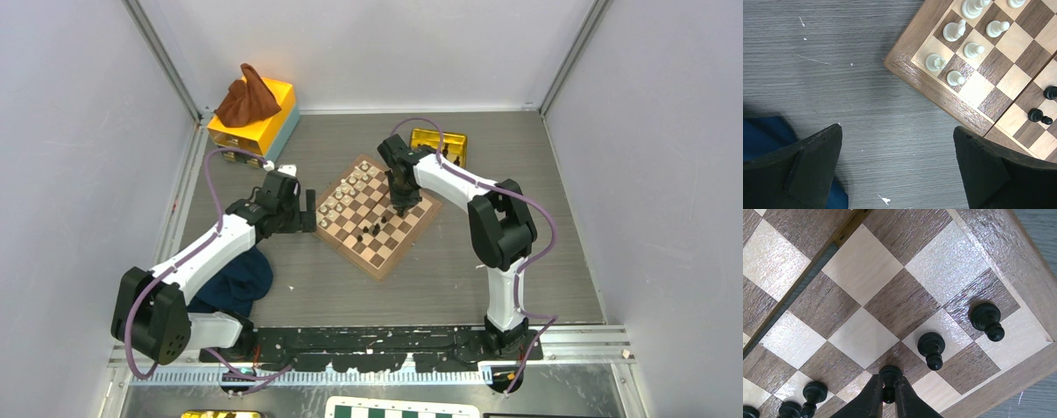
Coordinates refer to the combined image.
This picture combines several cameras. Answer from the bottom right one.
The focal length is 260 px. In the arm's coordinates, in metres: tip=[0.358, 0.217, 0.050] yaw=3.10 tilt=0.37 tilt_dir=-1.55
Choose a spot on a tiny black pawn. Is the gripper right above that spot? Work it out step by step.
Tiny black pawn: pixel (889, 375)
Going straight down, the gripper lands at: (888, 369)
Error right in the image ≈ 0.001 m
Error up in the image ≈ -0.001 m
Image right, in the arm's axes = (cos(yaw), sin(yaw)) = (cos(3.10), sin(3.10)) = (-0.999, 0.042)
Image up, in the arm's axes = (-sin(yaw), cos(yaw)) = (-0.042, -0.999)
Move = error right * image right + error up * image up = 0.001 * (-0.999, 0.042) + (-0.001) * (-0.042, -0.999) = (-0.001, 0.001) m
Target = tip + move = (0.358, 0.217) + (-0.001, 0.001) = (0.357, 0.218) m
Length of the move = sqrt((-0.001)^2 + 0.001^2) = 0.001 m
Lined up (within 0.02 m)? 0.001 < 0.02, so yes
